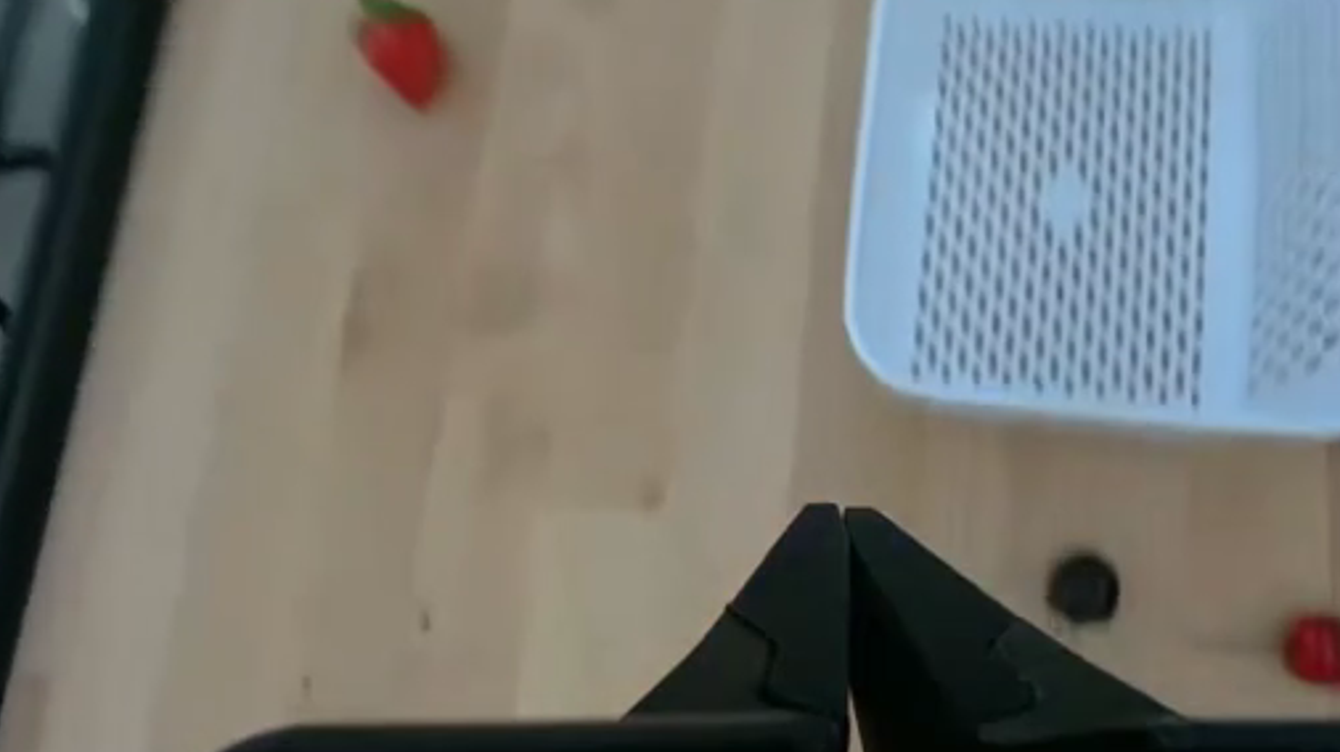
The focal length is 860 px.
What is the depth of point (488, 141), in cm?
34.7
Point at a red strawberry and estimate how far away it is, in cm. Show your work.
Location: (398, 38)
Endpoints: (371, 66), (423, 14)
Apparent size = sqrt((423 - 371)^2 + (66 - 14)^2) = 74 px
True size ≈ 2.9 cm
Depth = focal length * true size / apparent size = 860 * 2.9 / 74 = 33.7 cm
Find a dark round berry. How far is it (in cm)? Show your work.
Location: (1087, 578)
Endpoints: (1083, 552), (1083, 623)
Apparent size = 623 - 552 = 71 px
True size ≈ 2.3 cm
Depth = focal length * true size / apparent size = 860 * 2.3 / 71 = 27.9 cm
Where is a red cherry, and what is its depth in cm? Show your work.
Location: (1328, 650)
Endpoints: (1326, 615), (1326, 684)
Apparent size = 684 - 615 = 69 px
True size ≈ 2.1 cm
Depth = focal length * true size / apparent size = 860 * 2.1 / 69 = 26.2 cm
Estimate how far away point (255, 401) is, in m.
0.337
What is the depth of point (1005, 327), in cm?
30.6
